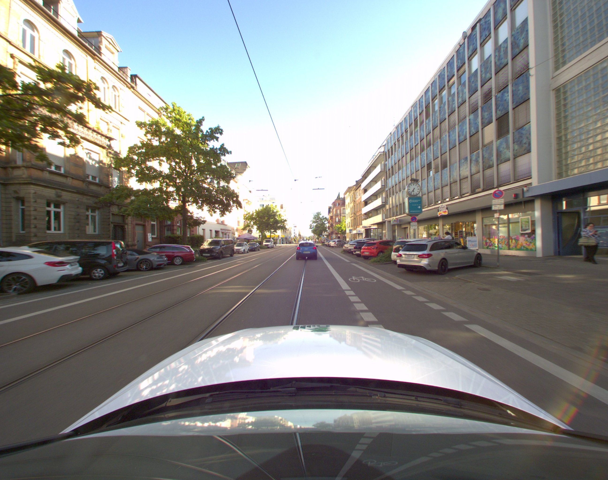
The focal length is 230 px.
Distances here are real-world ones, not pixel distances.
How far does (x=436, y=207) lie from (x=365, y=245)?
10.2 meters

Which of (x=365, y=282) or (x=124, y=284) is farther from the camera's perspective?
(x=124, y=284)

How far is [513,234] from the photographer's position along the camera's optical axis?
14.9 metres

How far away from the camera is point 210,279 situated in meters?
9.63

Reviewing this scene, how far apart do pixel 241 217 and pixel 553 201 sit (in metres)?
51.4

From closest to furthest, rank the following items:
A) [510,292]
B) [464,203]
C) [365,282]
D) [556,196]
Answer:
[510,292]
[365,282]
[556,196]
[464,203]

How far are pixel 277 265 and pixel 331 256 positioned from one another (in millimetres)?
8179

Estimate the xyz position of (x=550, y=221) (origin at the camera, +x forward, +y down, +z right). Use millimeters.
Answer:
(12200, -895, 13001)

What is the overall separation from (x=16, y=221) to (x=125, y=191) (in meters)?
5.51

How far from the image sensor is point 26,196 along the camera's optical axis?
43.2 ft

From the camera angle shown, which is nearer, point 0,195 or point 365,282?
point 365,282

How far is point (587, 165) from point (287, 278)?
14926 millimetres

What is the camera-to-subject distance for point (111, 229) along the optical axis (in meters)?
20.1

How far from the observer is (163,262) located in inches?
548

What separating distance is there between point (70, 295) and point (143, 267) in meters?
6.49

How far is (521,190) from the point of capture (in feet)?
41.3

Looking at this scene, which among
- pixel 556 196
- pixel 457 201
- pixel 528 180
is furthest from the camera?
pixel 457 201

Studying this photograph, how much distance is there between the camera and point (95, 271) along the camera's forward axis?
10.1 meters

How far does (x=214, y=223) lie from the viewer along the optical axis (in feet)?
136

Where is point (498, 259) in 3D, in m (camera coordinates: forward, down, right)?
(12.80, 1.15, 10.71)

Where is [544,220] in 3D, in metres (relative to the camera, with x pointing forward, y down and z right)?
(12.22, -0.94, 12.71)

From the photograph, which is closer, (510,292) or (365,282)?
(510,292)

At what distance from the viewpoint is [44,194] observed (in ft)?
45.1
